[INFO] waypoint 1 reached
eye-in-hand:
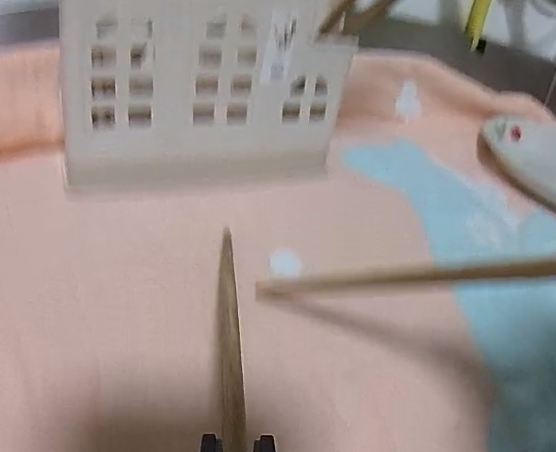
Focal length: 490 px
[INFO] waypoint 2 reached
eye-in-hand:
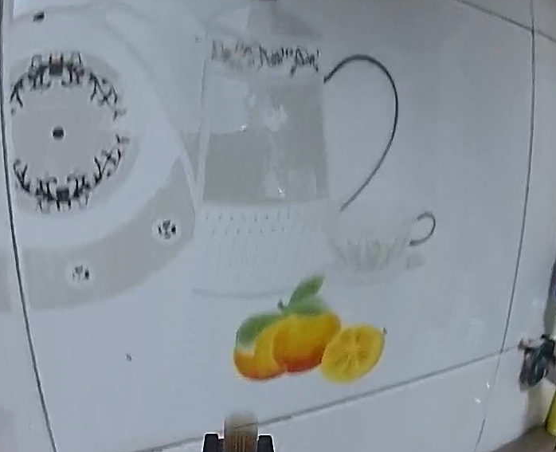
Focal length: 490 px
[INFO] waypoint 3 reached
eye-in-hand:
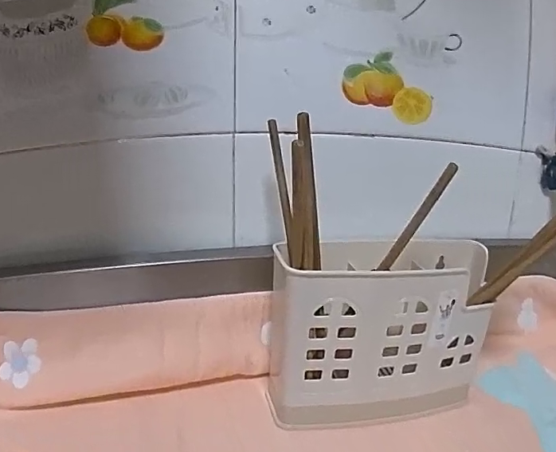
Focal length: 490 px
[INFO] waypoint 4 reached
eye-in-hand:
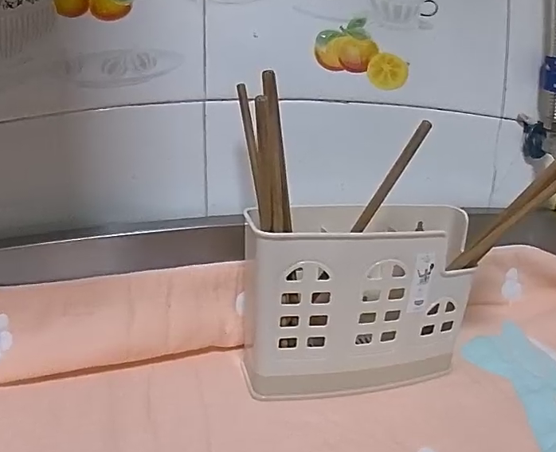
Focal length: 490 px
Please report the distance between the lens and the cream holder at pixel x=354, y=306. around 36.5 centimetres
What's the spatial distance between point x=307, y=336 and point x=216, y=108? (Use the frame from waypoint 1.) around 15.5 centimetres
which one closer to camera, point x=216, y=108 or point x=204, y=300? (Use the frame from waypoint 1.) point x=204, y=300
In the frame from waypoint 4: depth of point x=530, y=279 around 54.9 centimetres
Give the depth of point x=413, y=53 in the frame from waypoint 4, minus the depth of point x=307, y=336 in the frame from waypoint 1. 23.3 centimetres
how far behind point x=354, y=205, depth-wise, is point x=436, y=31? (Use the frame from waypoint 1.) around 13.4 centimetres
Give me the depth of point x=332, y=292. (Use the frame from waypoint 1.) around 25.9 centimetres
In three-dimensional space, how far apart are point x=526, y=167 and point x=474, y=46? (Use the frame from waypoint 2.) around 10.0 centimetres
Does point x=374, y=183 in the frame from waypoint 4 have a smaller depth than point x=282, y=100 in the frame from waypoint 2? no
